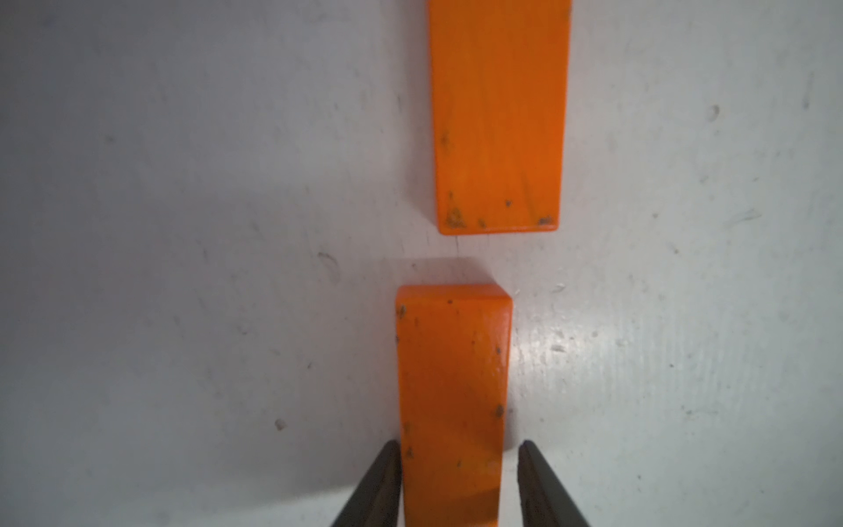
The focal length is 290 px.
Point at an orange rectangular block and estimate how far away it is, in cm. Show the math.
Position in the image: (498, 42)
Edge pixels: (433, 117), (563, 117)
Apparent span = 563 − 433 = 130 px
Actual span ≈ 2.8 cm
Distance = focal length × actual span / apparent span = 290 × 2.8 / 130 = 6.2 cm
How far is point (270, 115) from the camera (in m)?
0.069
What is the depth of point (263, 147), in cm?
7.0
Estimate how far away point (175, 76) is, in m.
0.065
